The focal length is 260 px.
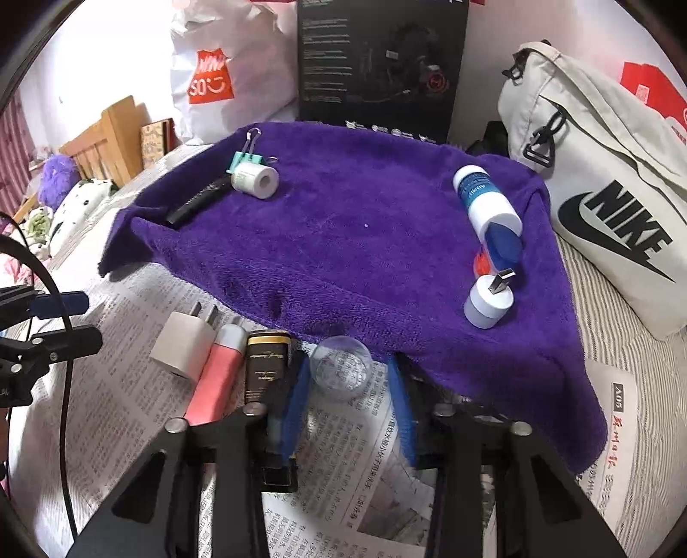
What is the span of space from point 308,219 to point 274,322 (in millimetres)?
91

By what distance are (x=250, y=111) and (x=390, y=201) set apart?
255 mm

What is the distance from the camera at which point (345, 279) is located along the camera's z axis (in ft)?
0.509

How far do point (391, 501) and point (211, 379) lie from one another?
0.098 metres

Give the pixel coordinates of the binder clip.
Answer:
(244, 157)

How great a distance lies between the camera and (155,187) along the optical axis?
182mm

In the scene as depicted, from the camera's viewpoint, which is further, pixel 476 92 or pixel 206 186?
pixel 476 92

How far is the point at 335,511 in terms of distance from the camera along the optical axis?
0.083 metres

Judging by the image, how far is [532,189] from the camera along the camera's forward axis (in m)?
0.181

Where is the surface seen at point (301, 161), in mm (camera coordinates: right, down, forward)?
(-51, -139, 255)

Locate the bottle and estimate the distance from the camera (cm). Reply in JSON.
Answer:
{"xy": [485, 202], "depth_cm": 16.3}

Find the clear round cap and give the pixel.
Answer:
(341, 368)

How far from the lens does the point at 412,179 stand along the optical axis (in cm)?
23.2

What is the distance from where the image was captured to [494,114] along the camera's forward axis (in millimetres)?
283

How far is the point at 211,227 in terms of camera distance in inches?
7.32

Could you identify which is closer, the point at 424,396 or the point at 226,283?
the point at 424,396

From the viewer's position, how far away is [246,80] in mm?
238

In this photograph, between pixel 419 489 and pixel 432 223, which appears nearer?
pixel 419 489

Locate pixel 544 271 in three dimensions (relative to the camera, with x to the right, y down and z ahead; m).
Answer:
(0.124, -0.013, 0.135)

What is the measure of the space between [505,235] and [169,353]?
7.48 inches

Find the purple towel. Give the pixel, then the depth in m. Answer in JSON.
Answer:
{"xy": [344, 241], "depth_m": 0.175}
